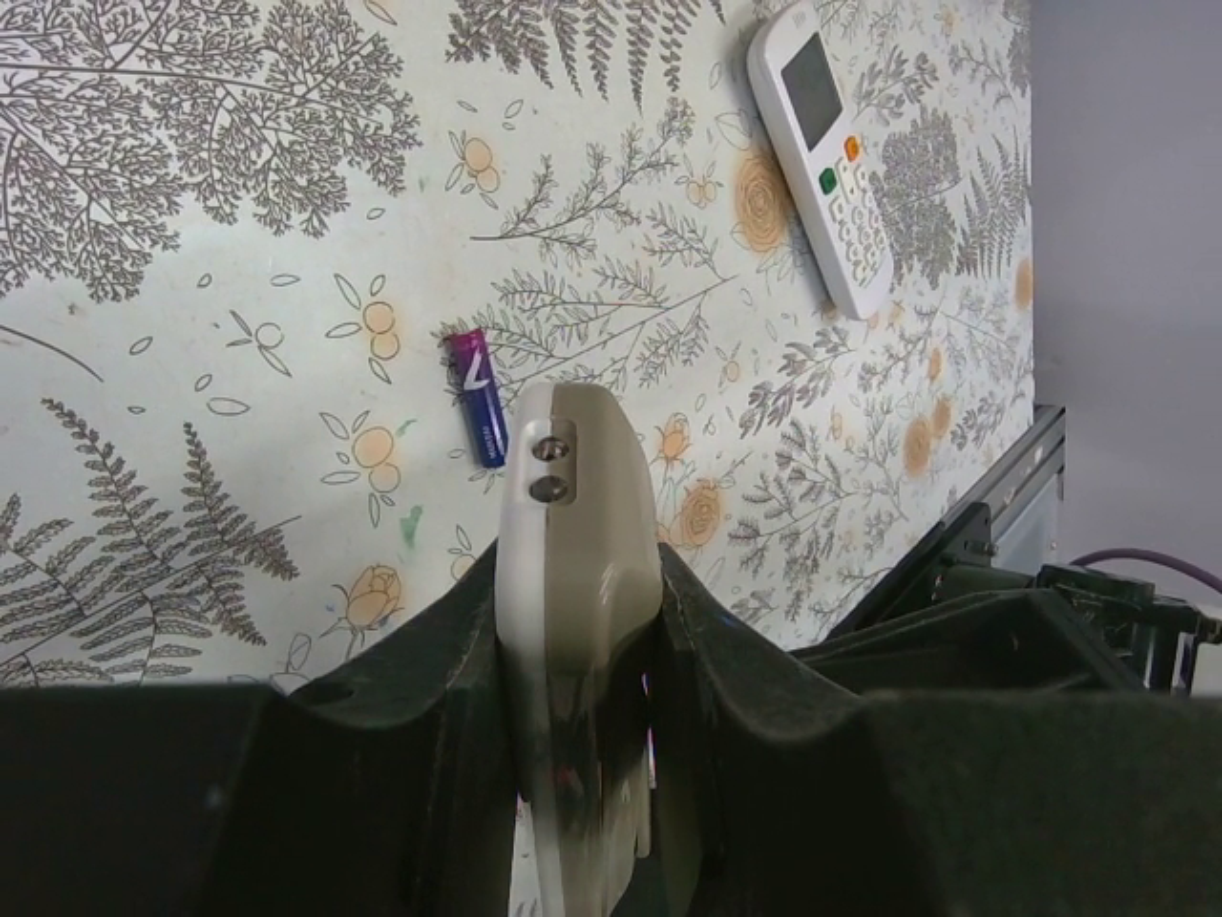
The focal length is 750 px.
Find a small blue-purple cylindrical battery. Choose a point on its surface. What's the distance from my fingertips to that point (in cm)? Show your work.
Where the fingertips would meet: pixel (589, 556), depth ≈ 14.9 cm
Small blue-purple cylindrical battery: pixel (468, 348), depth ≈ 22.3 cm
Forward = object depth - fingertip depth = 22.3 - 14.9 = 7.4 cm
Right of the fingertips ≈ -3.7 cm
Down from the fingertips ≈ -5.3 cm
Total distance = √(forward² + right² + down²) = √(7.4² + (-3.7)² + (-5.3)²) = 9.8 cm
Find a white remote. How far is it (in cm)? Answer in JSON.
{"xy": [812, 132], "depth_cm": 31.7}
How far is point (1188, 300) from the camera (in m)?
0.578
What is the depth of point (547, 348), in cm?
25.5
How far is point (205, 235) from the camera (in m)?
0.177
